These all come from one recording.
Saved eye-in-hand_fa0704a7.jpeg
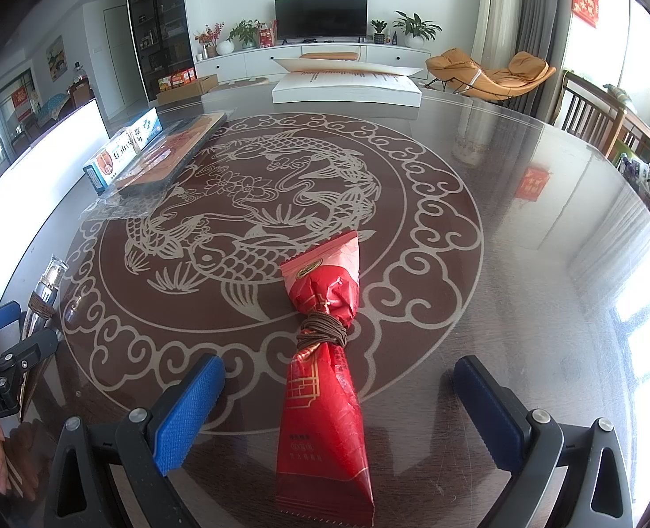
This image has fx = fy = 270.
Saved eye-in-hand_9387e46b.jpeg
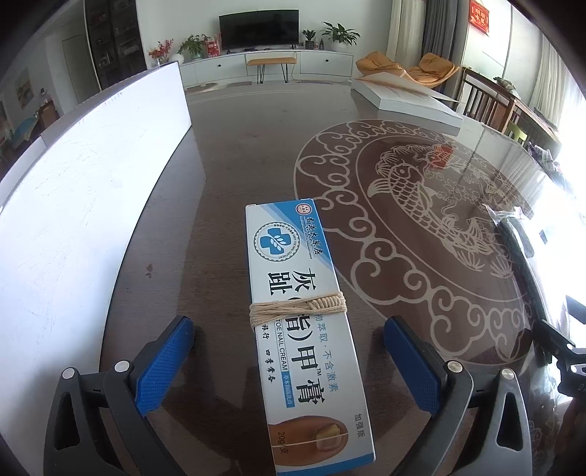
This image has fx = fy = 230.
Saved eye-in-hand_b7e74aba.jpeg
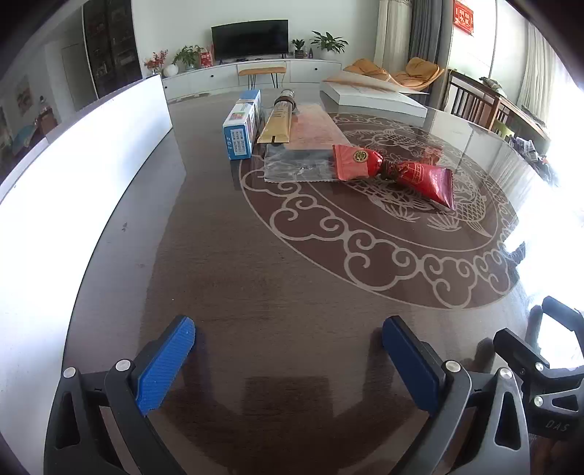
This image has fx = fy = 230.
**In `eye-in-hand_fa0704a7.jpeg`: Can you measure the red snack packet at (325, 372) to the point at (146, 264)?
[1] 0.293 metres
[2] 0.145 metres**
[2] 0.145 metres

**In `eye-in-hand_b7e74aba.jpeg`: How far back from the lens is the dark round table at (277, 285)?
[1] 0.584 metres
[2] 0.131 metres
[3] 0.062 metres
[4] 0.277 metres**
[2] 0.131 metres

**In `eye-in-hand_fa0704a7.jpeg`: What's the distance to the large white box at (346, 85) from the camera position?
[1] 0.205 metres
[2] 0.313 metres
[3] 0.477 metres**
[2] 0.313 metres

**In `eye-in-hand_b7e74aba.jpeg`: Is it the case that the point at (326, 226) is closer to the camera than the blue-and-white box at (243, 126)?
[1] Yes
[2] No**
[1] Yes

